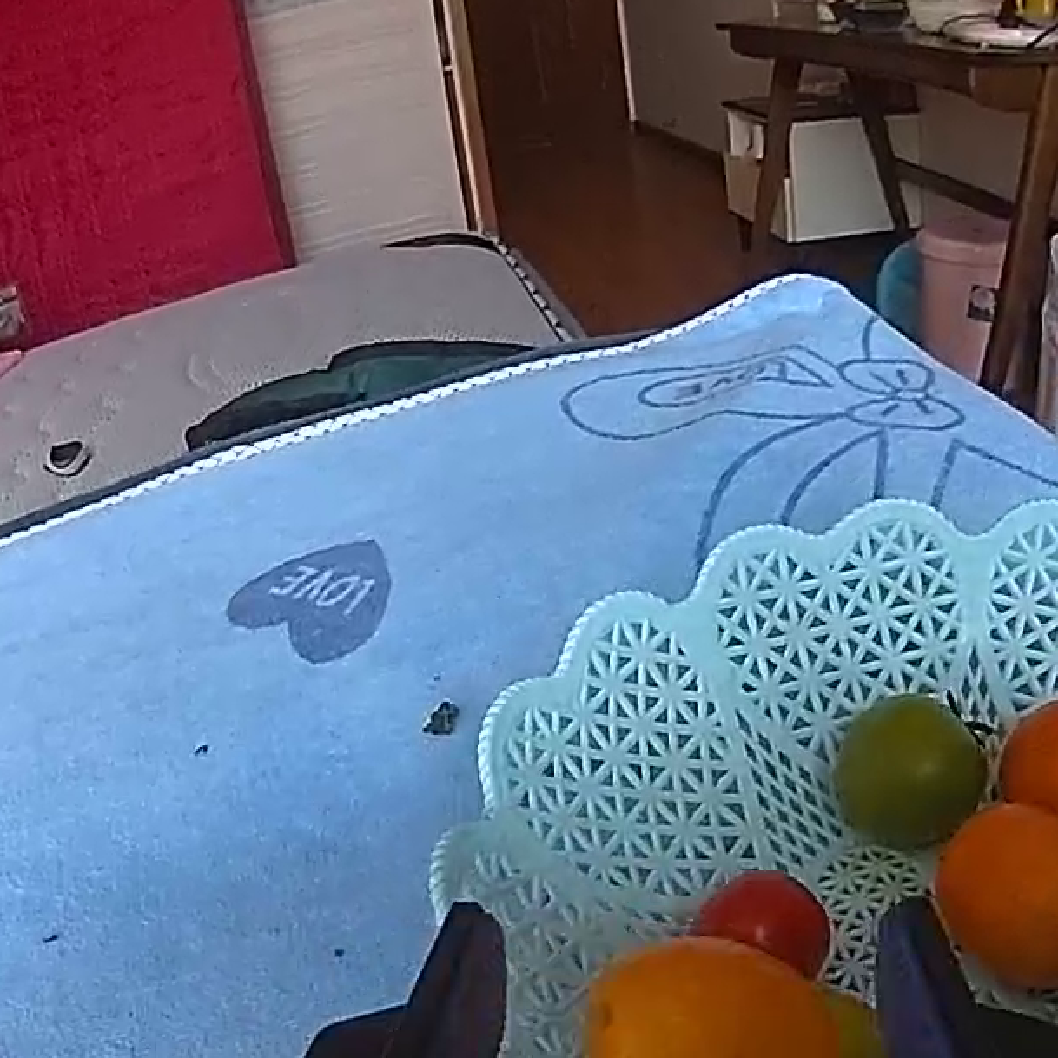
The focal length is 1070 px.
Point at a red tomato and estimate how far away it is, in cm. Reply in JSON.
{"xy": [763, 907], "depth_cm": 20.2}
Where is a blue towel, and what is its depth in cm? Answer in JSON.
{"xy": [9, 860], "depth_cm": 27.3}
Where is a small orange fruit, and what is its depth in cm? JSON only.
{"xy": [1024, 892], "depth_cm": 20.1}
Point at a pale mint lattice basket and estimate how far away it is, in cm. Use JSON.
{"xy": [666, 767], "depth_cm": 24.7}
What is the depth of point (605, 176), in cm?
416.0
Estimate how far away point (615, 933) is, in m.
0.213
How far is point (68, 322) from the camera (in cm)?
251.5
